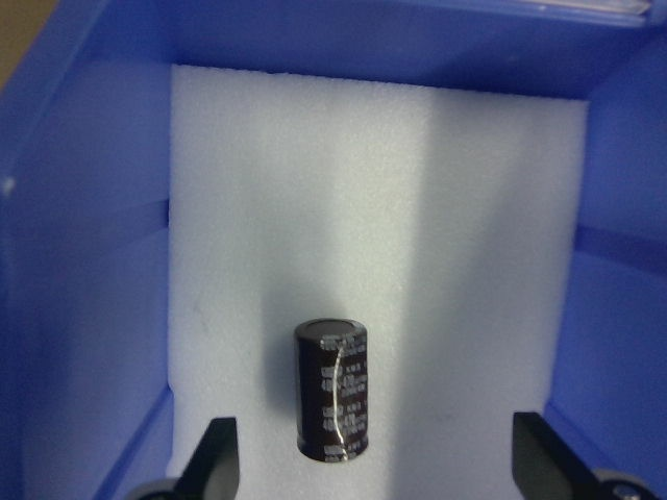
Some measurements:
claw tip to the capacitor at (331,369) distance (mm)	39
